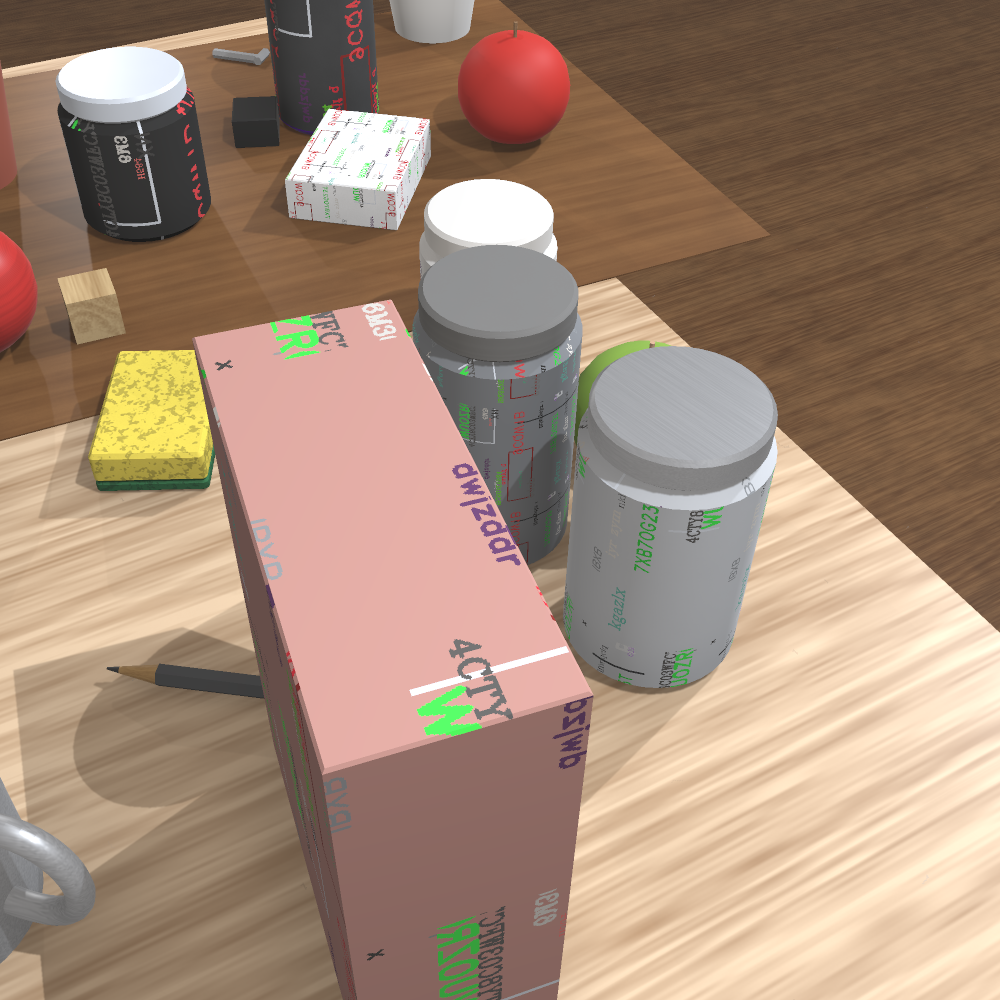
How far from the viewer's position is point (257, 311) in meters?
0.709

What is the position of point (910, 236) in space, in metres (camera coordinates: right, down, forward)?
(0.846, -0.543, 2.473)

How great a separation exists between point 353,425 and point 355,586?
0.058 metres

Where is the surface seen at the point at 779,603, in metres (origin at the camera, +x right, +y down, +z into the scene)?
(0.129, 0.048, 0.555)

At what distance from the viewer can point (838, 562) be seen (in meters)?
0.574

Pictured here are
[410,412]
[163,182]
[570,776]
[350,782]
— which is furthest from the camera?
[163,182]

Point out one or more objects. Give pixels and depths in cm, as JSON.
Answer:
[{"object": "box", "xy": [399, 662], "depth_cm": 26.5}, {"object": "block", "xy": [91, 305], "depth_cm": 67.1}]

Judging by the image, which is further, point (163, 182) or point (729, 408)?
point (163, 182)

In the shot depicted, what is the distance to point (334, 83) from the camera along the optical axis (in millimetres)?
832

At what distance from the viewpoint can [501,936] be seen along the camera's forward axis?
1.072ft

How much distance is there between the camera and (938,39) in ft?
10.378

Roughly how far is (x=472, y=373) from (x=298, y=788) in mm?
186

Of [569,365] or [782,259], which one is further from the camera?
[782,259]

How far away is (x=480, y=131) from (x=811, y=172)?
2000mm

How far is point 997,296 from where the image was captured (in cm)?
232.4

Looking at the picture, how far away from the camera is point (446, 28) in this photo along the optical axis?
96.7 cm

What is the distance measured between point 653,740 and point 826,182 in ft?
7.737

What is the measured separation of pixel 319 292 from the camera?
2.375ft
